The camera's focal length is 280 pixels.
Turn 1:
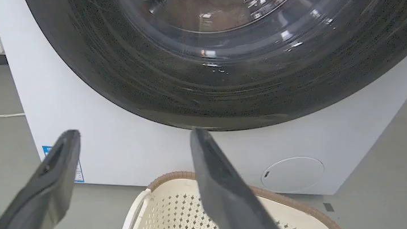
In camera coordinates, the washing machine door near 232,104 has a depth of 40.8 centimeters.
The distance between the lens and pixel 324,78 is 39.7 centimeters.
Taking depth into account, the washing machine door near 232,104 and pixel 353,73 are 15.0 centimeters apart.
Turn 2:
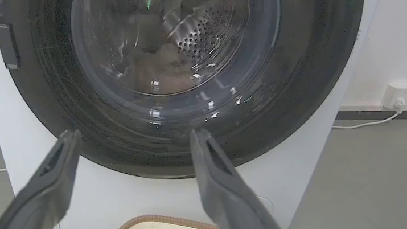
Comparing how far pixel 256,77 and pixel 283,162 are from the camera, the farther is pixel 283,162.
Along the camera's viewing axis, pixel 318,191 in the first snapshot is 63.3 centimeters out.
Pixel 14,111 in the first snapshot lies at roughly 73.5 centimeters from the camera.
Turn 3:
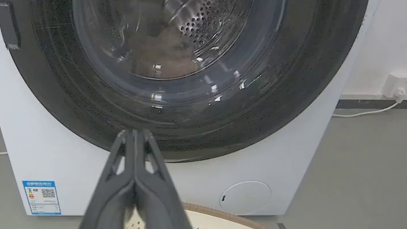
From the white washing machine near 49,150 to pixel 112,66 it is 20.5 centimeters.
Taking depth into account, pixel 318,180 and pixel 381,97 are 61.4 centimeters apart.
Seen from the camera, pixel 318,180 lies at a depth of 88.7 centimeters.
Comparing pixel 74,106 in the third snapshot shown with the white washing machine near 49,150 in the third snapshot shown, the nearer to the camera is pixel 74,106 in the third snapshot shown.
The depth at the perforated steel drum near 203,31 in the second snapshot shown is 46.5 centimeters.
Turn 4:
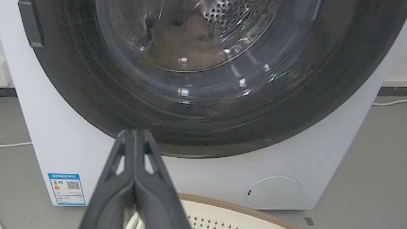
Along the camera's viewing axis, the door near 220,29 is 46.1 centimeters out.
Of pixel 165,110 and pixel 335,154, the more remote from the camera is pixel 335,154.
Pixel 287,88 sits 45.3 centimeters from the camera.
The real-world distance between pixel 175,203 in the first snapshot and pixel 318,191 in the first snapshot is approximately 31.1 centimeters.
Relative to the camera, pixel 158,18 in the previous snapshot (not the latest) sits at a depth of 45.0 centimeters.
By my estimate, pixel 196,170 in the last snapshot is 58.0 centimeters from the camera.
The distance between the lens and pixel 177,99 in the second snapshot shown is 51.4 centimeters.
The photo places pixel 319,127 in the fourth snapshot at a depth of 55.2 centimeters.
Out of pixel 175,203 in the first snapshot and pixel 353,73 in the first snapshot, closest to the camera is pixel 353,73 in the first snapshot.
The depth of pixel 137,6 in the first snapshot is 36.9 centimeters.
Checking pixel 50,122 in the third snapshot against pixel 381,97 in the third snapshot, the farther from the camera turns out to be pixel 381,97 in the third snapshot.
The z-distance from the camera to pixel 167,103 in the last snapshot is 46.2 centimeters.
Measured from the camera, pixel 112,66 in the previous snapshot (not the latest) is 45.9 centimeters away.
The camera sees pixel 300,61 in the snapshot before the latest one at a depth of 44.6 centimeters.
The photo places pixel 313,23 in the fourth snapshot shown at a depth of 43.0 centimeters.
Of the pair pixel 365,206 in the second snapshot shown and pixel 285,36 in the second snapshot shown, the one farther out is pixel 365,206 in the second snapshot shown.
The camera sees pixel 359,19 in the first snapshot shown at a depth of 36.8 centimeters.
